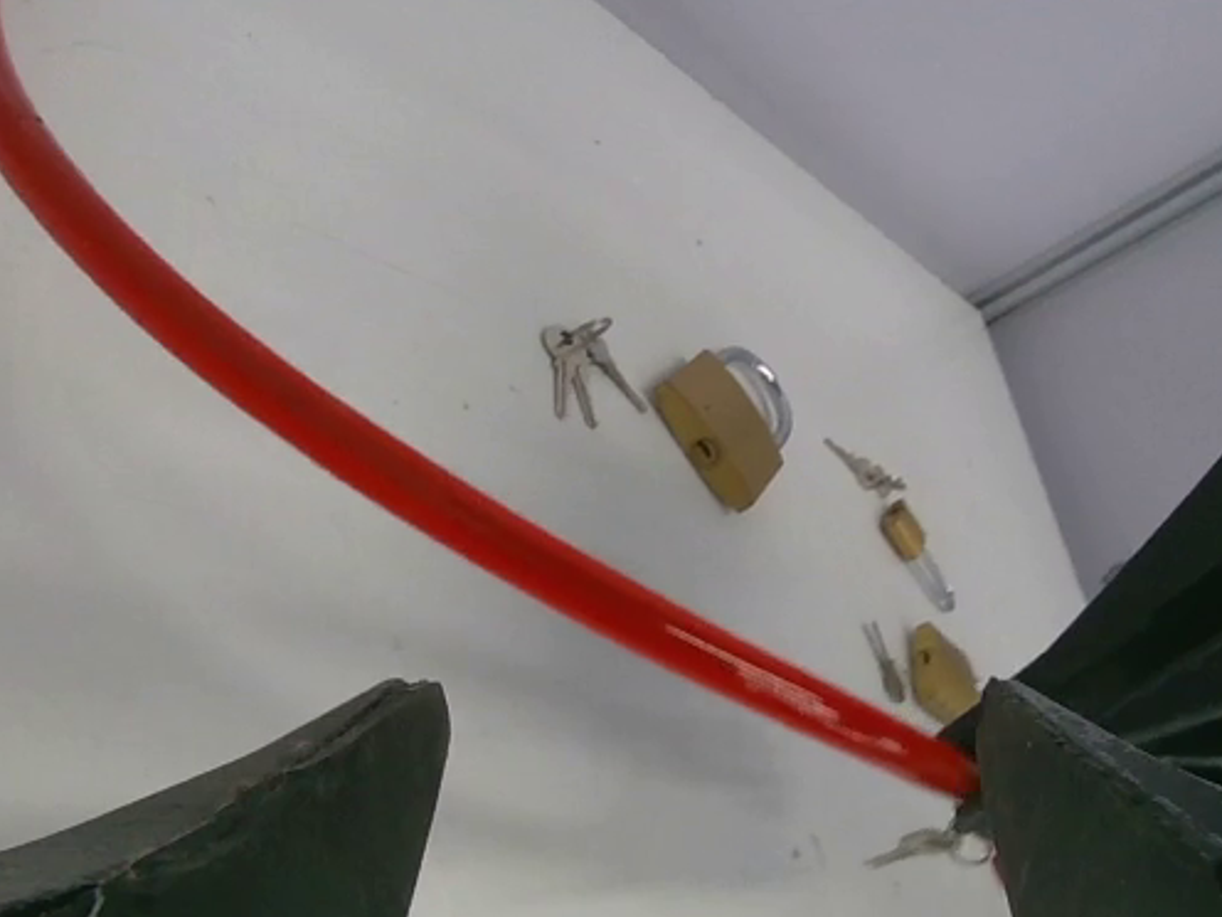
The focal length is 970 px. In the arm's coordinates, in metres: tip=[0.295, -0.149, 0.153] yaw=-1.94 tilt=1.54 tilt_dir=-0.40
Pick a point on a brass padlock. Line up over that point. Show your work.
Brass padlock: at (730, 437)
Going straight down, the gripper lands at: (274, 899)
Gap right in the image ≈ 0.131 m
Gap up in the image ≈ 0.236 m
Image right, in the arm's axes = (cos(yaw), sin(yaw)) = (cos(-1.94), sin(-1.94)) = (-0.361, -0.933)
Image up, in the arm's axes = (-sin(yaw), cos(yaw)) = (0.933, -0.361)
Move = gap right * image right + gap up * image up = 0.131 * (-0.361, -0.933) + 0.236 * (0.933, -0.361) = (0.173, -0.207) m
Target = tip + move = (0.295, -0.149) + (0.173, -0.207) = (0.468, -0.356) m
Distance to move = sqrt(0.173^2 + (-0.207)^2) = 0.270 m
Lined up to begin with (within 0.02 m)? 0.270 >= 0.02, so no
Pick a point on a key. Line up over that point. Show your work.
Key: at (893, 684)
Going straight down, the gripper lands at: (274, 899)
Gap right in the image ≈ 0.278 m
Gap up in the image ≈ 0.184 m
Image right, in the arm's axes = (cos(yaw), sin(yaw)) = (cos(-1.94), sin(-1.94)) = (-0.361, -0.933)
Image up, in the arm's axes = (-sin(yaw), cos(yaw)) = (0.933, -0.361)
Move = gap right * image right + gap up * image up = 0.278 * (-0.361, -0.933) + 0.184 * (0.933, -0.361) = (0.071, -0.326) m
Target = tip + move = (0.295, -0.149) + (0.071, -0.326) = (0.366, -0.475) m
Distance to move = sqrt(0.071^2 + (-0.326)^2) = 0.334 m
Lined up to begin with (within 0.02 m)? 0.334 >= 0.02, so no
